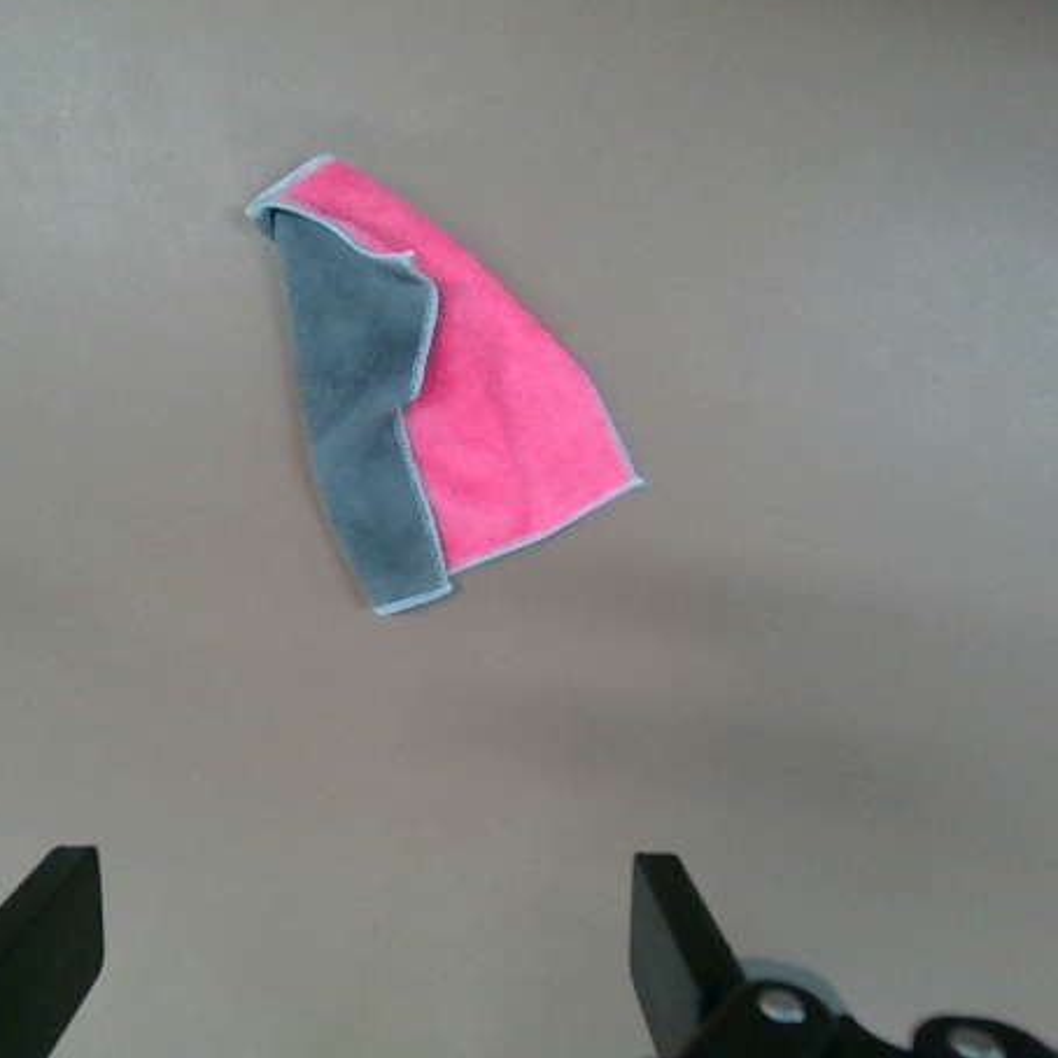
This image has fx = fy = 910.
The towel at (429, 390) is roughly 13 centimeters across.
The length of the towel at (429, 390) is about 24 centimeters.
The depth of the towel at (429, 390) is 50 centimeters.
